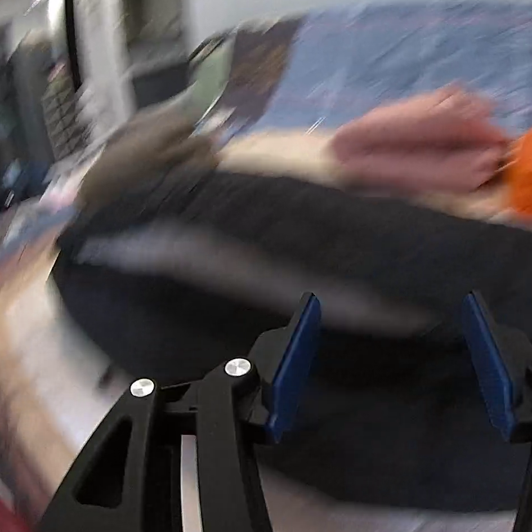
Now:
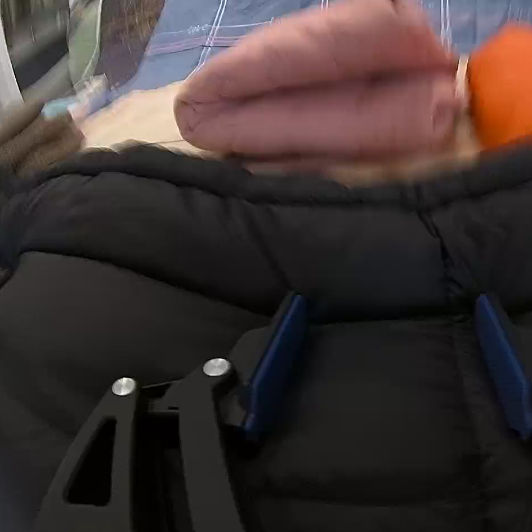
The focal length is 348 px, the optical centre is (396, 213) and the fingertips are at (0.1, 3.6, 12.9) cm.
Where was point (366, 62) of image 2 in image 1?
[441, 139]
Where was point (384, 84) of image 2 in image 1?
[454, 151]
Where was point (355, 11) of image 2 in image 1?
[437, 106]
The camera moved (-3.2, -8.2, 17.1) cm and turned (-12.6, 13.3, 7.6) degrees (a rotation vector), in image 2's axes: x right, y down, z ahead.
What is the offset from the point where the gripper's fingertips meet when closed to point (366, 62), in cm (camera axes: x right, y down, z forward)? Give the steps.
In image 1: (441, 139)
Lens distortion: too large to triangulate
Depth by eye ≈ 22.7 cm
Right of the camera ≈ -2.1 cm
Down from the camera ≈ -10.6 cm
Offset = (right, down, depth) - fingertips = (-2.1, -10.6, 22.7) - (0.1, 3.6, 12.9) = (-2.2, -14.2, 9.8) cm
Between the fingers? no
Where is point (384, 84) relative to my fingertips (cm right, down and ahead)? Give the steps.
In image 1: (454, 151)
Lens distortion: too large to triangulate
Depth by eye ≈ 24.8 cm
Right of the camera ≈ -0.9 cm
Down from the camera ≈ -9.7 cm
Offset = (right, down, depth) - fingertips = (-0.9, -9.7, 24.8) - (0.1, 3.6, 12.9) = (-1.0, -13.3, 11.9) cm
Between the fingers? no
